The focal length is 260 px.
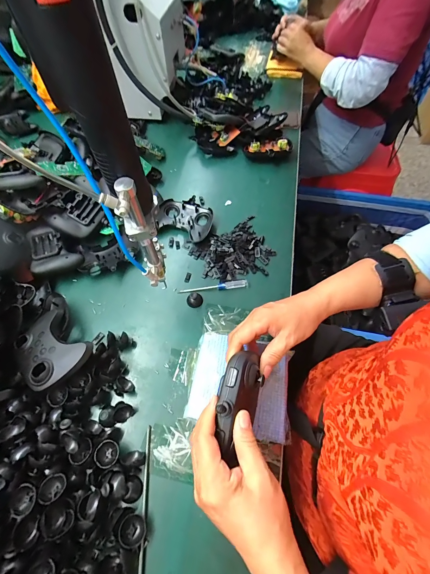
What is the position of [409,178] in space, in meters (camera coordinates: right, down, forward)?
(1.373, -0.765, 1.868)

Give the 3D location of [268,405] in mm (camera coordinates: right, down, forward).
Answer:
(71, 156, 348)

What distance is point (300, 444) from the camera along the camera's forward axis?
378 mm

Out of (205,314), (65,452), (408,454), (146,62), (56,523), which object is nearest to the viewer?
(408,454)

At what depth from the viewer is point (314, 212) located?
1.138 meters

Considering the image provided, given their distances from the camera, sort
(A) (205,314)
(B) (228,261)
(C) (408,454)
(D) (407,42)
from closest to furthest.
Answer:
(C) (408,454) < (A) (205,314) < (B) (228,261) < (D) (407,42)

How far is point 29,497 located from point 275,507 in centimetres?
26.2

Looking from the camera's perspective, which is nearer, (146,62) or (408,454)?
(408,454)

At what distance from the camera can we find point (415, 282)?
1.049 ft

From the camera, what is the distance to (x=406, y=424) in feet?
0.637

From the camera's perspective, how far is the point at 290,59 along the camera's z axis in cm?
85.4

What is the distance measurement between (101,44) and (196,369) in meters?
0.346

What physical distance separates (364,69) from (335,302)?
2.447ft

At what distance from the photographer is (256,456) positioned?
0.782ft

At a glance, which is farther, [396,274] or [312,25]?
[312,25]

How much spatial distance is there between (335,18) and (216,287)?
3.411ft

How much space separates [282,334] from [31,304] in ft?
1.299

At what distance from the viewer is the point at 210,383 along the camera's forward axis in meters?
0.362

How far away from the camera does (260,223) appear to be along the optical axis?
54.5 centimetres

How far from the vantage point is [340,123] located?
916 mm

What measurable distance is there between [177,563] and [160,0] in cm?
104.1

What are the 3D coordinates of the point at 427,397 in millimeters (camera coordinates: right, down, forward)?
(152, 79, 190)

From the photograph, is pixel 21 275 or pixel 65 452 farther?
pixel 21 275
